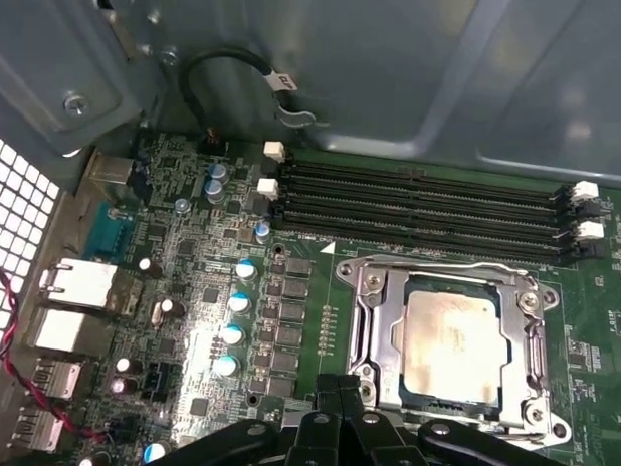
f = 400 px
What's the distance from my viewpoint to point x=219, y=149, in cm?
The depth is 20.6 centimetres.
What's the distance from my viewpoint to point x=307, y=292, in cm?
The depth is 17.9 centimetres.
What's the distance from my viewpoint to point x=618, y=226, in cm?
The depth is 19.6 centimetres.
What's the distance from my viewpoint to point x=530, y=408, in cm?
The depth is 15.7 centimetres.
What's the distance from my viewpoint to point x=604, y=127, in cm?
The depth is 16.7 centimetres.
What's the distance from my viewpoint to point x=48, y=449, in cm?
The depth is 14.1 centimetres.
